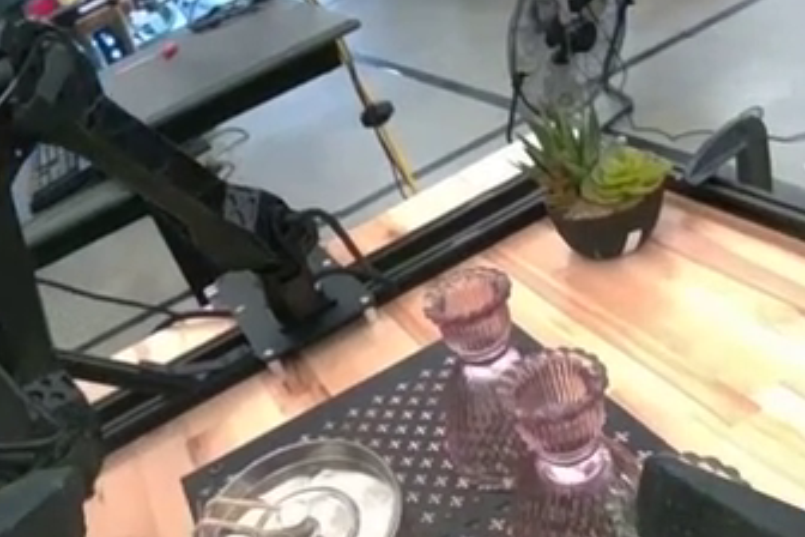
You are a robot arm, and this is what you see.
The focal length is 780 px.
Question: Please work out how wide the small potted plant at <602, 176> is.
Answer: Probably around 8.8cm.

